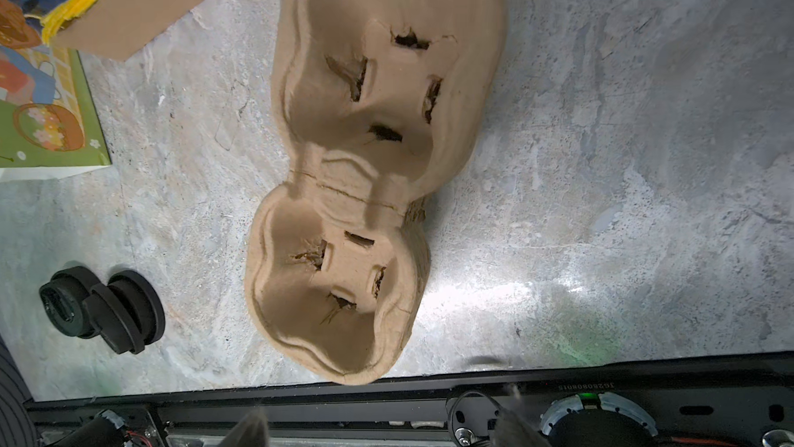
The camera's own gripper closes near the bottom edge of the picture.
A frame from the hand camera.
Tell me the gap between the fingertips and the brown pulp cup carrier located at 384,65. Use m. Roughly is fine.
around 0.17 metres
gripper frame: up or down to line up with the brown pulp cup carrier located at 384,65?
up
